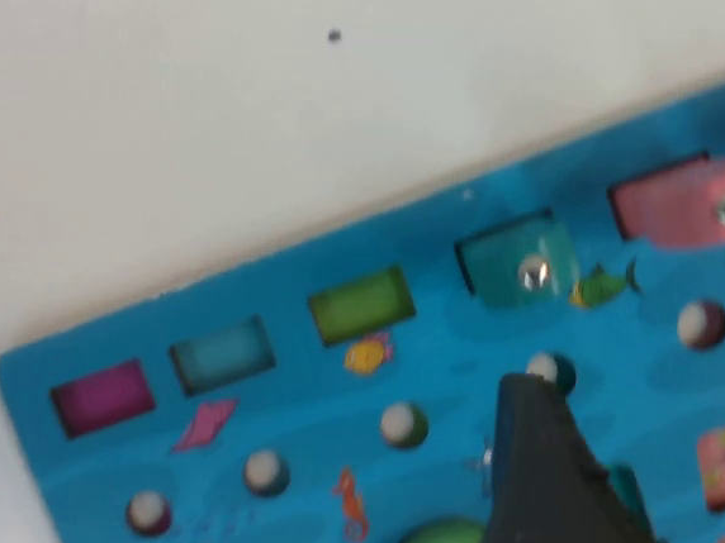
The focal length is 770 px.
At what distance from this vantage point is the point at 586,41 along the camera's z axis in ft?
0.592

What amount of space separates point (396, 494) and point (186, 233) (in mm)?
83

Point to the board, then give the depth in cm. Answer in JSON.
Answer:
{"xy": [273, 377], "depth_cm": 19.0}

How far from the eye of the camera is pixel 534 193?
0.596 feet

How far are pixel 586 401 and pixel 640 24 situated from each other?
0.090 m

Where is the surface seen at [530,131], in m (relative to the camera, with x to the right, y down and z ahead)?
(0.040, -0.034, 0.184)

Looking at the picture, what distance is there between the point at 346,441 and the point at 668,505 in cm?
8.0

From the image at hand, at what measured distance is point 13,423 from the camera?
19.2cm

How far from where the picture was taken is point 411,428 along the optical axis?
0.190m

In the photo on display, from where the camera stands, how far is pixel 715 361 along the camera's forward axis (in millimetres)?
184

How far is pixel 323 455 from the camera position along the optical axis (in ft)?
0.627

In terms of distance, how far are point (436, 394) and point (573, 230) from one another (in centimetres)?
5.1

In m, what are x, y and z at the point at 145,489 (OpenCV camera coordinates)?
(-0.054, 0.055, 0.193)

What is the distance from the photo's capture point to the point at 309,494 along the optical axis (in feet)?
0.630

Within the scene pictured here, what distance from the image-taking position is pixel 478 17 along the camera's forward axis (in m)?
0.181
